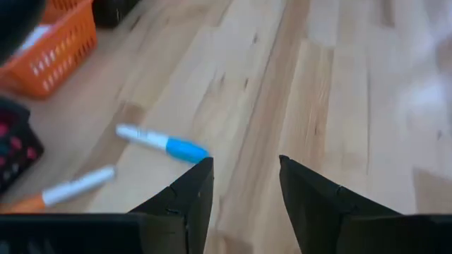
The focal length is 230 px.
Relative to the orange-and-white marker at x=63, y=190, is the camera's pointing error a rightward one?
yes
To bring the orange-and-white marker at x=63, y=190 and the gripper together by moving only the gripper, which way should it go in the camera view: left or right?
left
Discarding the one that sits lower in the picture, which of the blue-and-white marker at x=164, y=144 or the orange-and-white marker at x=63, y=190 is kept?
the blue-and-white marker
Trimming the image upward from its lower edge, which of the blue-and-white marker at x=164, y=144 or the orange-and-white marker at x=63, y=190 is the first to be trimmed off?
the orange-and-white marker
